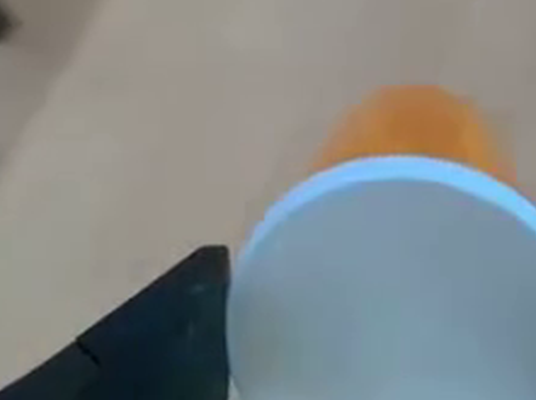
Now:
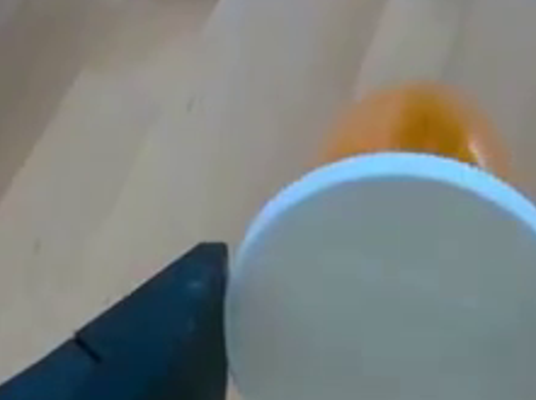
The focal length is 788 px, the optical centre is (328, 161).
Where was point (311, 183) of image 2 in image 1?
moved
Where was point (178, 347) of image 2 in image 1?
on the gripper
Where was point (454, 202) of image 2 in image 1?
moved
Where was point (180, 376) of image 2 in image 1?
on the gripper
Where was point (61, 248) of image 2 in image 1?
out of view
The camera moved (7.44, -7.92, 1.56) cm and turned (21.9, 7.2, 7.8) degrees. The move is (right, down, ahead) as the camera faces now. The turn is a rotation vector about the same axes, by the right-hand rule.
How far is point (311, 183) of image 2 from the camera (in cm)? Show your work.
In image 1: it moved, so can't triangulate
Estimated depth ≈ 9.9 cm
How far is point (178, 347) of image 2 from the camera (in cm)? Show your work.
In image 1: it moves with the camera, so can't triangulate
Estimated depth ≈ 7.6 cm
